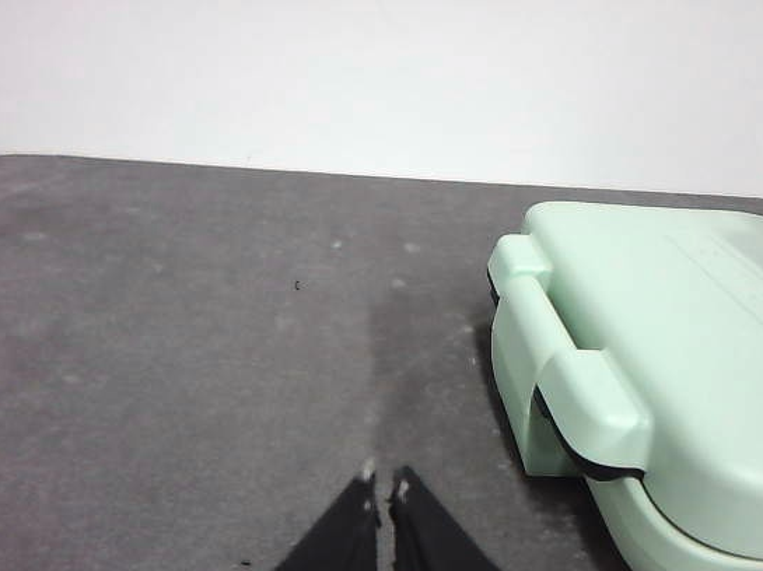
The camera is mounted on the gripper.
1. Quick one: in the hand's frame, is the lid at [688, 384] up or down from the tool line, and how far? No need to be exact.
down 0.03 meters
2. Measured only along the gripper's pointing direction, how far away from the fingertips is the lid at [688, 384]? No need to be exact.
approx. 0.11 meters
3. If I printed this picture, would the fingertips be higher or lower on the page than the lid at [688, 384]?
lower
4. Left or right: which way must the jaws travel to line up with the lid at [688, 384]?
right
